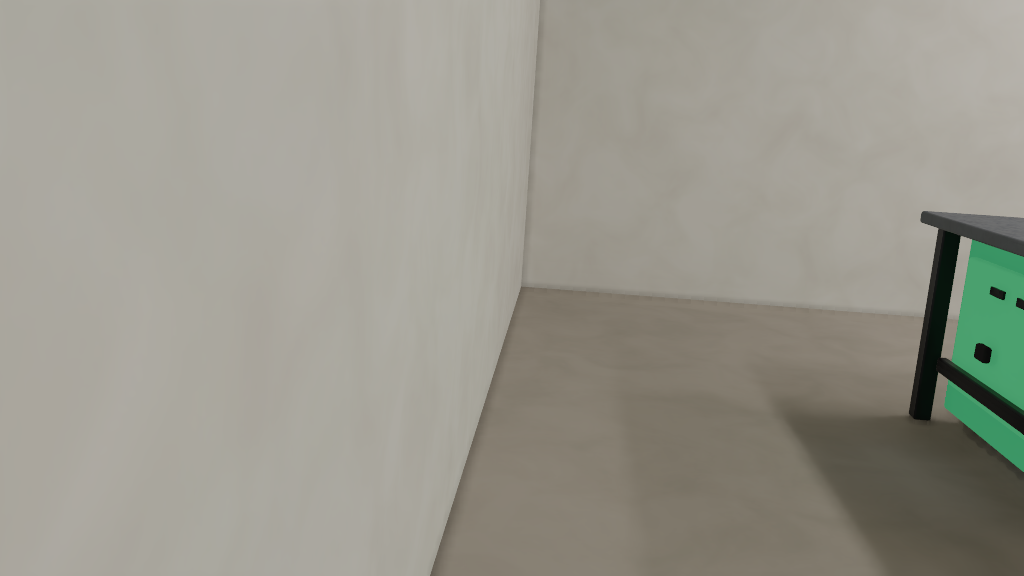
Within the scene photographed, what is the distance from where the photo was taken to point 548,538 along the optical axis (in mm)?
2478

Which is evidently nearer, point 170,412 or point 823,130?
point 170,412

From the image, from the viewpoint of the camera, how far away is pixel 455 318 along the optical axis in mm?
2372

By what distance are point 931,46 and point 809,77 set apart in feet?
2.398

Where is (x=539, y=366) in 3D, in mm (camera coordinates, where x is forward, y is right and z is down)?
(4100, 126, 360)

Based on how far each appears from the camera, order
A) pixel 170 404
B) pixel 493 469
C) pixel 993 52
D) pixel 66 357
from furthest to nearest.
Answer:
pixel 993 52 > pixel 493 469 > pixel 170 404 > pixel 66 357

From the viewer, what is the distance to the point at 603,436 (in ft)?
10.748

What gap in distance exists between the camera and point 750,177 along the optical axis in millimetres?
5620

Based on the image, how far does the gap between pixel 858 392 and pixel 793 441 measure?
841 millimetres

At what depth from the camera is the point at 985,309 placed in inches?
130.47

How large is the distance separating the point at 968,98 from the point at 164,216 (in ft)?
18.975

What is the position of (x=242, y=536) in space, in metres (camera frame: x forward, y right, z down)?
(0.832, -0.251, 0.231)

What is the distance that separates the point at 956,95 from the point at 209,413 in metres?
5.696

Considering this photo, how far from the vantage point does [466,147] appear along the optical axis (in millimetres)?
2327

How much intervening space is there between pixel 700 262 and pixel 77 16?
544.9 centimetres

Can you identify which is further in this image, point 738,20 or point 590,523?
point 738,20

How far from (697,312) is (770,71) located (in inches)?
60.88

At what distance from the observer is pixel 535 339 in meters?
4.566

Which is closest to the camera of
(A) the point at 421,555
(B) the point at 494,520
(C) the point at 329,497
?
(C) the point at 329,497

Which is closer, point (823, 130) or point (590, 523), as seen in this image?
point (590, 523)

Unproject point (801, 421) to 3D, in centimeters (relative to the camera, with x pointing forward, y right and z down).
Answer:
(357.9, 115.8, 53.4)

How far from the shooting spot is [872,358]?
15.155ft

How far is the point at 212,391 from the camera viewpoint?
73.3 centimetres
